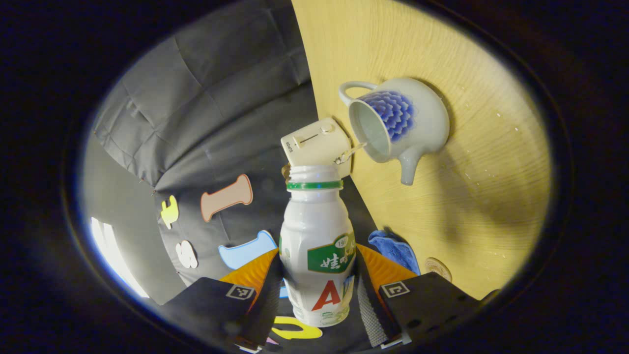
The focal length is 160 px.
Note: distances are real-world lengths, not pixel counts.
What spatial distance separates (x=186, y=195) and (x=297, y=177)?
94.4cm

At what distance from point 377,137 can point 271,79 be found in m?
0.71

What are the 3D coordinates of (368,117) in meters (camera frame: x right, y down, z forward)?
(0.050, -0.070, 0.140)

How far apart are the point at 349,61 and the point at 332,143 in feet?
0.78

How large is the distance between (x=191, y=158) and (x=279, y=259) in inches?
37.47

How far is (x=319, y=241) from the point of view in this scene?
0.10 metres

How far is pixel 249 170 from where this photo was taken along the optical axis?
0.68 meters

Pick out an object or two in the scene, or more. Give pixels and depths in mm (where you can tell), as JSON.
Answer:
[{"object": "white water bottle", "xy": [317, 246]}, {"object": "blue flower", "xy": [408, 123], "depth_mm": 95}, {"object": "blue cloth", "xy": [395, 248]}, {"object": "wooden table", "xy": [467, 196]}, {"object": "round brown coaster", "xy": [437, 268]}]

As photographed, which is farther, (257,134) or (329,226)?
(257,134)

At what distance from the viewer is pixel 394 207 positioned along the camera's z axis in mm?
340

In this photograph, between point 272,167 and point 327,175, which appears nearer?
point 327,175

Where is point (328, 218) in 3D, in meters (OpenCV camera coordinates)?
(0.007, 0.028, 0.101)

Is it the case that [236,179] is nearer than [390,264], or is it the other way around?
[390,264]

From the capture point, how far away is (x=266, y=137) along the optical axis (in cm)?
71.2

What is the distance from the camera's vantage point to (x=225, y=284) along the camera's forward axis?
0.190 feet

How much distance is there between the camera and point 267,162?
686 mm

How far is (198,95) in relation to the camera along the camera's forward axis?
48.0cm

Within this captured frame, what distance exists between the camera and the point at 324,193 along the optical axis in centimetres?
10.4
